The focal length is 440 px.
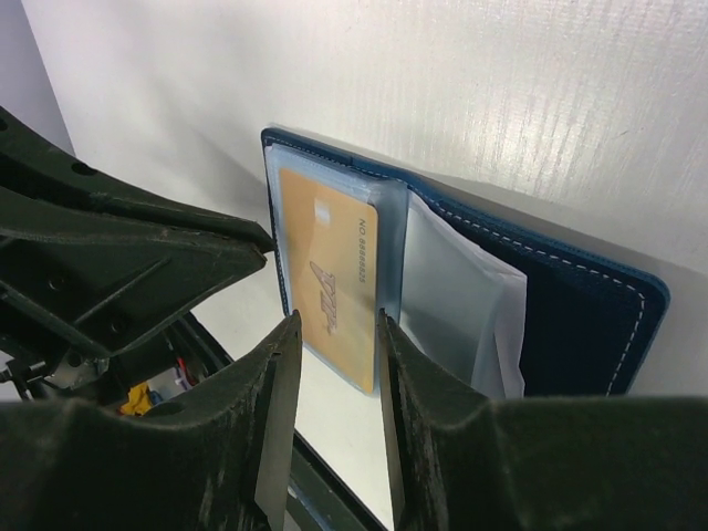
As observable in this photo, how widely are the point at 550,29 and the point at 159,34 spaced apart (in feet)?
0.72

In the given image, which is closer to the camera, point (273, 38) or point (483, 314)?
point (483, 314)

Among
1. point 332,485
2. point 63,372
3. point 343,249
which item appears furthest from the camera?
point 332,485

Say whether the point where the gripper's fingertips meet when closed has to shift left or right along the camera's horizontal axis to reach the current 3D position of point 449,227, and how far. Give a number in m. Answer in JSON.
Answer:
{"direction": "right", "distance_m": 0.033}

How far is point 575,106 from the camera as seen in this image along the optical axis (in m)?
0.10

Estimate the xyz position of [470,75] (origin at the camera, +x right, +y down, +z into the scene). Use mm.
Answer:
(29, -49, 110)

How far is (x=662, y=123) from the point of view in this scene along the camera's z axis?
0.08 metres

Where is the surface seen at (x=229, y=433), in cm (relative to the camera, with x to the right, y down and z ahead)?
(-2.0, 2.5, 6.7)

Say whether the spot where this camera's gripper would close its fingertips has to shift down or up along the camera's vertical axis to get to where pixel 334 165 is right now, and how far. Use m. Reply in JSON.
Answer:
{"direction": "up", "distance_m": 0.056}

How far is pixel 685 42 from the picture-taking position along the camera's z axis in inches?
3.04

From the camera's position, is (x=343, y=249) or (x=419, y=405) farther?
(x=343, y=249)

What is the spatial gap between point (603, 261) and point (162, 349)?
462 millimetres

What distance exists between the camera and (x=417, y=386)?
3.34 inches

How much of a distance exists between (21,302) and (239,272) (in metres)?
0.08

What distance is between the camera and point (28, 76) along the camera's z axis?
52.1cm

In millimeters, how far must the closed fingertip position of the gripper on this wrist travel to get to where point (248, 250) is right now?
51

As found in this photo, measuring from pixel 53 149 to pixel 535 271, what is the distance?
0.19 metres

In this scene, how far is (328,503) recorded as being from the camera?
327 millimetres

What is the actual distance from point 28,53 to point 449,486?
0.67 m

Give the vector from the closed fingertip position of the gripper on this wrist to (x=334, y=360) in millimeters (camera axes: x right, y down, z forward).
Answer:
(-4, 21, 44)

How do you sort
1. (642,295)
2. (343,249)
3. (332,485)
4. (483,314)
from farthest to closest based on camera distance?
1. (332,485)
2. (343,249)
3. (483,314)
4. (642,295)

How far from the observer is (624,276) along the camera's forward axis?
9.8 centimetres

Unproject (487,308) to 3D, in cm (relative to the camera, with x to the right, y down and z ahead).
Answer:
(3.5, 1.1, 11.6)

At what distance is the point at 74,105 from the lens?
44.9 centimetres

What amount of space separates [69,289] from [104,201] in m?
0.04

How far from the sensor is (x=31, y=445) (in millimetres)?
32
